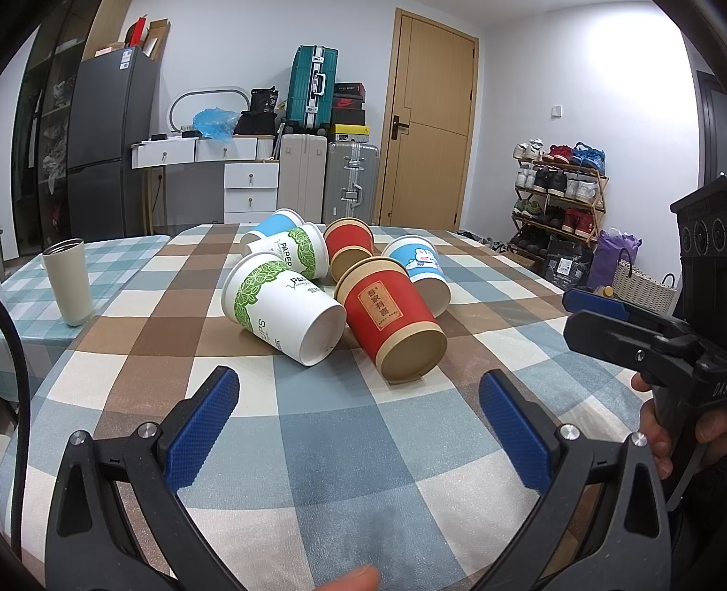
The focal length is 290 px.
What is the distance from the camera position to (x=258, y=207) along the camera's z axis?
2.368 metres

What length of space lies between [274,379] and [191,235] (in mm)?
534

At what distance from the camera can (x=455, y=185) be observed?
351.6cm

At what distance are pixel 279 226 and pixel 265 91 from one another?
2.416m

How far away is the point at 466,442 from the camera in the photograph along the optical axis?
181mm

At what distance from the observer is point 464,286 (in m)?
0.460

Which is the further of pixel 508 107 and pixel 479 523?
pixel 508 107

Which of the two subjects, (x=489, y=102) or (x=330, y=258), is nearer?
(x=330, y=258)

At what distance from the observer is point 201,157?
79.55 inches

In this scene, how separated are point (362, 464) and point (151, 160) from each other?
2971mm

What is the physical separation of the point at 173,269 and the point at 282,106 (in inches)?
109.14

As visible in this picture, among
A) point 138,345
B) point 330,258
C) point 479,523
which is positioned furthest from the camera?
point 330,258

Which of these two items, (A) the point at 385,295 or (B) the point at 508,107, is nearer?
(A) the point at 385,295

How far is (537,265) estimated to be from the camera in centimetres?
200.2

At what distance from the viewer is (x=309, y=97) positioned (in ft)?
7.009

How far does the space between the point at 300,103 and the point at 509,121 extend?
7.698 ft

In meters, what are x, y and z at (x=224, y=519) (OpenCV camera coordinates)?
(-0.075, 0.122, 0.108)

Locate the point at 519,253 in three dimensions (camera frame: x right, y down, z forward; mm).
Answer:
(1384, -365, 2277)

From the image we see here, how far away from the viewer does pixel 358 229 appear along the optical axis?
43.3cm

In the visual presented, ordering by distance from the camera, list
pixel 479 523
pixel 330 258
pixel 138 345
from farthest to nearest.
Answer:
pixel 330 258 → pixel 138 345 → pixel 479 523

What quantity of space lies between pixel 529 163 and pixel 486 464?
2771 millimetres

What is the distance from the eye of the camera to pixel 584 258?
1526 millimetres

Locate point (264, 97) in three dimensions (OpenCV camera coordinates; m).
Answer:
(-0.879, -1.759, 2.019)
